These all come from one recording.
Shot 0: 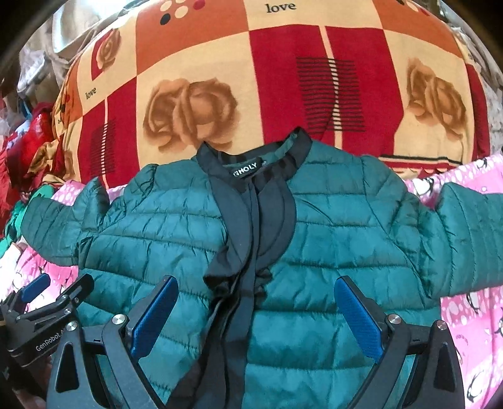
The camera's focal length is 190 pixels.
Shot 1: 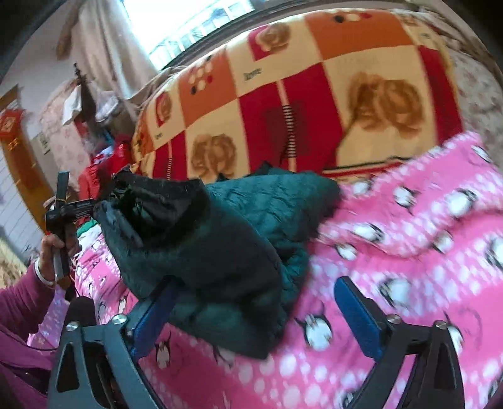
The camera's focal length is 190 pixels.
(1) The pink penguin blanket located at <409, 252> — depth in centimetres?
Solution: About 21.7 cm from the camera.
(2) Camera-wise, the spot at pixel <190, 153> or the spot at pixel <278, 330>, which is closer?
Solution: The spot at pixel <278, 330>, it seems.
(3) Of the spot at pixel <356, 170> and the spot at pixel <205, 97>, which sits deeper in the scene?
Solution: The spot at pixel <205, 97>.
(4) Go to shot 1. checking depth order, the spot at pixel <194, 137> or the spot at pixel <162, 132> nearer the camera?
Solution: Should be the spot at pixel <194, 137>.
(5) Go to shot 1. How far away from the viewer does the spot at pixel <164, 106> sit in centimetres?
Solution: The depth is 64.3 cm.
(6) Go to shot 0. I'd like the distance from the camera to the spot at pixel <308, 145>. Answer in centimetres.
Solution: It's 26.0 cm away.
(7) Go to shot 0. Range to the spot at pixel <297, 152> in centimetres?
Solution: It's 26.4 cm away.
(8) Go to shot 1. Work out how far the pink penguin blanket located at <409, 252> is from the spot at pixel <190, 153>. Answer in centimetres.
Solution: About 67.0 cm, straight-line.
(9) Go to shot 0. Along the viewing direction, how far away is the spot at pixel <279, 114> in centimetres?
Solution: Estimated at 27.3 cm.
